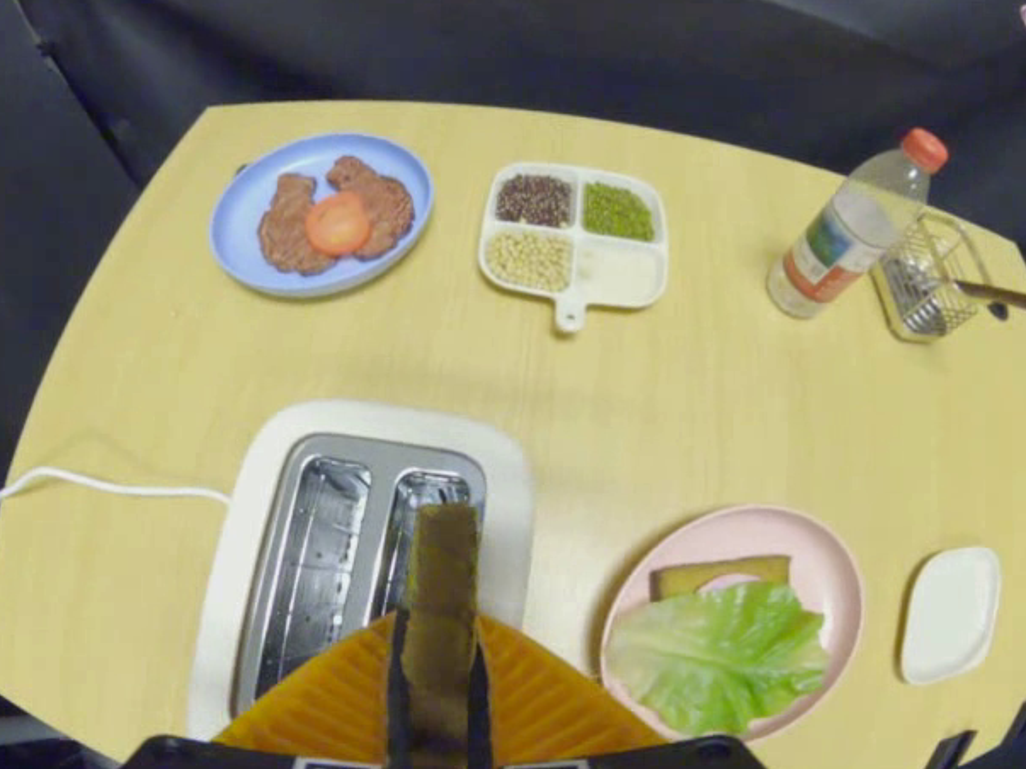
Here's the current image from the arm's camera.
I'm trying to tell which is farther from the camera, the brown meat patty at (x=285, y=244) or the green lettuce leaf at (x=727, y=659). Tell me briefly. The farther one is the brown meat patty.
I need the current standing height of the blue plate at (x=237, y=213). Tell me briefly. Its top is 3.2 centimeters up.
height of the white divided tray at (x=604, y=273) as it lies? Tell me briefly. Its top is 2.2 centimeters up.
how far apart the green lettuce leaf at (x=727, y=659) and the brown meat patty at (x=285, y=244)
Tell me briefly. About 49.6 centimeters apart.
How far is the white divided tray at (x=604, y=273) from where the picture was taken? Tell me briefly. Roughly 42.7 centimeters from the viewpoint.
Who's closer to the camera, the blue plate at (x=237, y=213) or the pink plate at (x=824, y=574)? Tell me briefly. Going with the pink plate.
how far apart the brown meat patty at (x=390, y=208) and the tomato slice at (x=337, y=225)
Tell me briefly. I'd say 5.0 centimeters.
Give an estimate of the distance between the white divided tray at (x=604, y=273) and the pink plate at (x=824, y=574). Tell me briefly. roughly 32.7 centimeters
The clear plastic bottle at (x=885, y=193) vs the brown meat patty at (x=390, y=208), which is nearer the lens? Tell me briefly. The nearer one is the clear plastic bottle.
